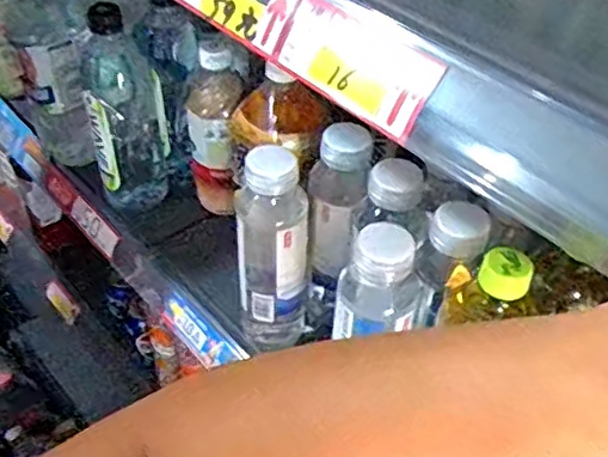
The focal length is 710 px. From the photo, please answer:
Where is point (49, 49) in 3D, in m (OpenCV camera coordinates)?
(-0.260, -0.182, 0.727)

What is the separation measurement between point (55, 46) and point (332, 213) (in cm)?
35.6

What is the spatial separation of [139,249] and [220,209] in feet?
0.35

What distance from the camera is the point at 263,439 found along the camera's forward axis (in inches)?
10.50

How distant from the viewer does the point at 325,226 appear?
1.921 ft

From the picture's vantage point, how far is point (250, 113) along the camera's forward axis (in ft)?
2.15

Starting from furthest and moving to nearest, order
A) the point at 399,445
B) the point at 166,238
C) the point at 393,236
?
the point at 166,238 > the point at 393,236 > the point at 399,445

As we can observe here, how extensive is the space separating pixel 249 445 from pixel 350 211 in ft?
1.09

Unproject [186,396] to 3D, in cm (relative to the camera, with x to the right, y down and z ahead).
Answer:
(-4.8, 6.8, 28.5)

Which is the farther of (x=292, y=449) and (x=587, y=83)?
(x=587, y=83)

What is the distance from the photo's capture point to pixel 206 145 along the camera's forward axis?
0.70m

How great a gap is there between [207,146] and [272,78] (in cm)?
12.7

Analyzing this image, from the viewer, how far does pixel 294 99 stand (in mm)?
601

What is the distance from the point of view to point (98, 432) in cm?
28.4

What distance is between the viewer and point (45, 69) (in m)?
0.75

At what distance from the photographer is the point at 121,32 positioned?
2.288 feet

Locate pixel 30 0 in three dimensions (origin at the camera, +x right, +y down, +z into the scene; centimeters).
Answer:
(-30.2, -25.1, 78.7)

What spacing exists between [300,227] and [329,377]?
0.30 m

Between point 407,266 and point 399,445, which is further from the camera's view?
point 407,266

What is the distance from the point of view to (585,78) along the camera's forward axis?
0.37 m

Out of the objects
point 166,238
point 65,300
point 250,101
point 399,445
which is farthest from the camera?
point 65,300

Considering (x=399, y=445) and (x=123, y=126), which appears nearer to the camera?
(x=399, y=445)

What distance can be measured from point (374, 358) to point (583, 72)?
0.681 ft
